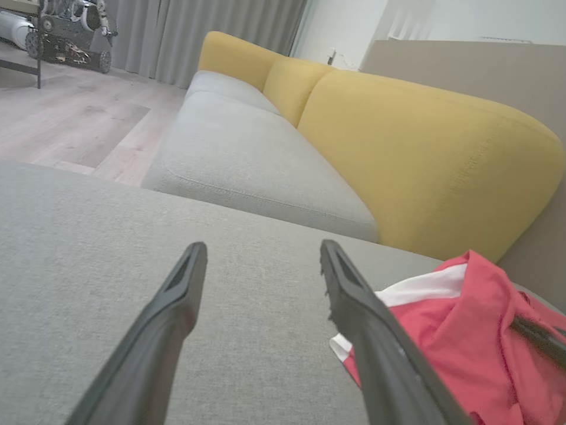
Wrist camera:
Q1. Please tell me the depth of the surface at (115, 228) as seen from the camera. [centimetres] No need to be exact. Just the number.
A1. 29

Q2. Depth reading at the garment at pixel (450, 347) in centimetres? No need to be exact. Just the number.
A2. 24

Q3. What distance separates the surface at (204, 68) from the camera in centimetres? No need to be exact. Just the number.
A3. 264

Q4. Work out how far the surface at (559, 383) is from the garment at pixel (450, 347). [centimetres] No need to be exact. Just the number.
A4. 9

